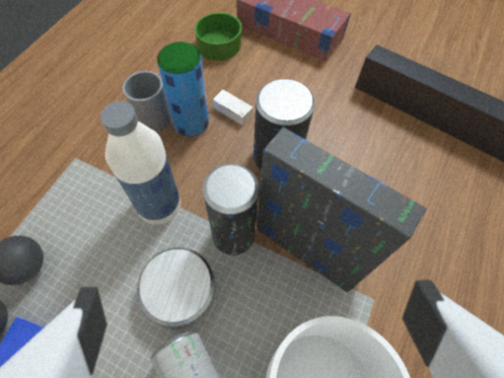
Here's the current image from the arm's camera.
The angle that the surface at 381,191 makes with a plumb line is 90 degrees.
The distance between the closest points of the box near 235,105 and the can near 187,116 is 1.7 cm.
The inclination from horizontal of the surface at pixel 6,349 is 0 degrees.
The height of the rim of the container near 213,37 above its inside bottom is 3.3 cm.
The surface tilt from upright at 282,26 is 0 degrees.
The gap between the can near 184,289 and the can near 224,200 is 2.3 cm.
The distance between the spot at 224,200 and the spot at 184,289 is 12.4 cm.
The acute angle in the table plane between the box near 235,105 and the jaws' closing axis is 40 degrees.
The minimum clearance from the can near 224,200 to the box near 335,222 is 0.3 cm.
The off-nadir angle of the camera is 27 degrees.
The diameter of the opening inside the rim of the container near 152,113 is 4.8 cm.
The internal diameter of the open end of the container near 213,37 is 7.1 cm.
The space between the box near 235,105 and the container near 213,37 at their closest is 8.1 cm.
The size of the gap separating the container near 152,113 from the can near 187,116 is 0.6 cm.
